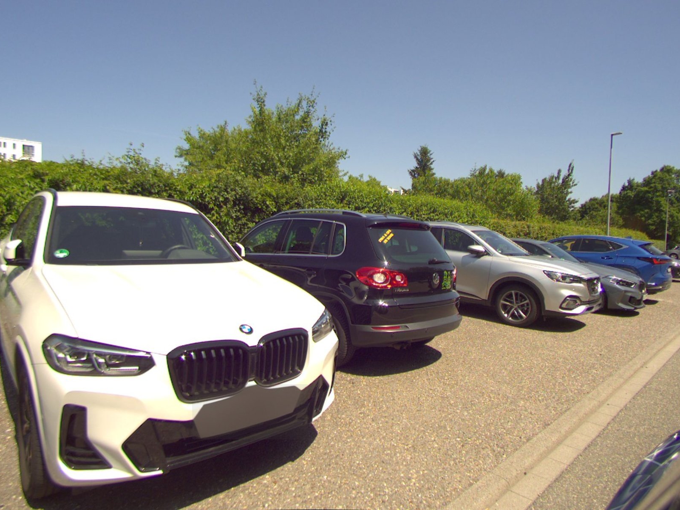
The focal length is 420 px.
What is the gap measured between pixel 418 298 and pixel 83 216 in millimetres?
3222

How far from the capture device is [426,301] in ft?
14.4

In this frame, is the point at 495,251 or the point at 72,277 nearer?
the point at 72,277

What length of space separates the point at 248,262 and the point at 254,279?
0.57m

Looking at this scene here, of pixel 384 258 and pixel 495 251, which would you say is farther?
pixel 495 251

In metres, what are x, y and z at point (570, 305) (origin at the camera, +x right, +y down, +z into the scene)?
(3.58, 0.75, 6.78)

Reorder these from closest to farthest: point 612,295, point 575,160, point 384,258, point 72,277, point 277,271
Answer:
point 72,277 < point 277,271 < point 384,258 < point 612,295 < point 575,160

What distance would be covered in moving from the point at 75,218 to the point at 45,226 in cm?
70

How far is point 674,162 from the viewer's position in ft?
252

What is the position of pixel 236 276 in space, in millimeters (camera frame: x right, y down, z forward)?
(-741, 149, 2994)

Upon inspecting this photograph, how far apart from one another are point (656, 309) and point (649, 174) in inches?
3364

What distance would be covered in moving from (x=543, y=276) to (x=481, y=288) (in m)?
1.02

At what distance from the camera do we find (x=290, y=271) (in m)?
3.25

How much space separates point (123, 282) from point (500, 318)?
6.62 m

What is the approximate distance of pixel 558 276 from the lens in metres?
6.84

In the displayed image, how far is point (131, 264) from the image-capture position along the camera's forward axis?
9.46ft

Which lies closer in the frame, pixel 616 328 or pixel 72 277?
pixel 72 277

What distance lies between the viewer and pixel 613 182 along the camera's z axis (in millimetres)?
29132

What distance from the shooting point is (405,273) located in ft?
14.3

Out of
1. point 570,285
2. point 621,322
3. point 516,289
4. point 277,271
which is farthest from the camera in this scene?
point 621,322

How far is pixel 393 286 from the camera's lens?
163 inches

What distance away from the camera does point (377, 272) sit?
13.9ft

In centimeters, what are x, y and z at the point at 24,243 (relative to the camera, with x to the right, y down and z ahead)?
(-220, -7, 283)
